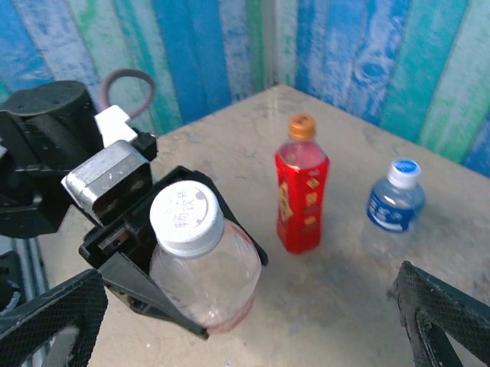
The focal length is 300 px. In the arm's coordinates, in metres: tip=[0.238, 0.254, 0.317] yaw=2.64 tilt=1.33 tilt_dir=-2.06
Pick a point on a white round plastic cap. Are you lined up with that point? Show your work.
White round plastic cap: pixel (186, 216)
Going straight down, the gripper lands: below the picture
Gap right in the picture ≈ -0.027 m
Gap up in the picture ≈ 0.035 m
Picture right, in the arm's axes = (cos(yaw), sin(yaw)) = (cos(2.64), sin(2.64)) = (-0.877, 0.481)
Picture up, in the arm's axes = (-sin(yaw), cos(yaw)) = (-0.481, -0.877)
Move = gap right × picture right + gap up × picture up = -0.027 × (-0.877, 0.481) + 0.035 × (-0.481, -0.877) = (0.007, -0.044) m
Goal = tip + move = (0.238, 0.254) + (0.007, -0.044) = (0.245, 0.210) m
Length of the move = √(0.007² + (-0.044)²) = 0.045 m
Lined up (within 0.02 m)? 0.045 ≥ 0.02, so no
